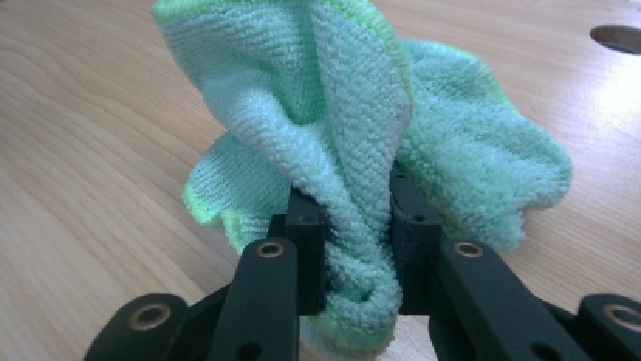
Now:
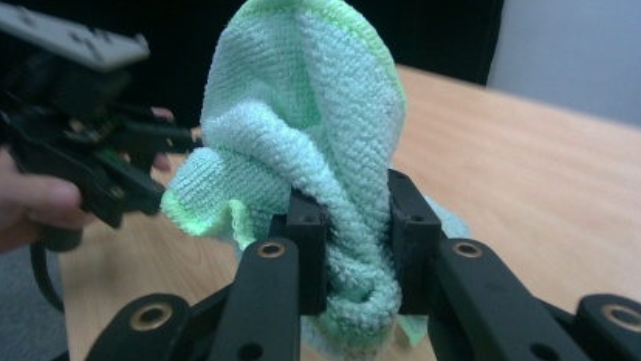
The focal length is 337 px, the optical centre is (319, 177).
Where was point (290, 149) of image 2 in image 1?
moved
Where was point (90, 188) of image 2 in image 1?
out of view
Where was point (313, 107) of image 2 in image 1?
moved
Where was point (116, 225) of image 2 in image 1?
moved
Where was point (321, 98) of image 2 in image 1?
moved
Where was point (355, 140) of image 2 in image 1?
moved
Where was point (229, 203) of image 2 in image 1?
moved
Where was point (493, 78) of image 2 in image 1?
out of view
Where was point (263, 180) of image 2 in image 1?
moved
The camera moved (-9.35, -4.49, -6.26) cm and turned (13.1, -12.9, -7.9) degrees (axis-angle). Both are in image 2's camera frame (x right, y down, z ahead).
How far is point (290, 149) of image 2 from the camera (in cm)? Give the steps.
In image 1: it moved, so can't triangulate
Estimated depth ~ 9.1 cm
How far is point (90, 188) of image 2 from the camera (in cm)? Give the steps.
In image 1: out of view, so can't triangulate
Estimated depth ~ 19.2 cm
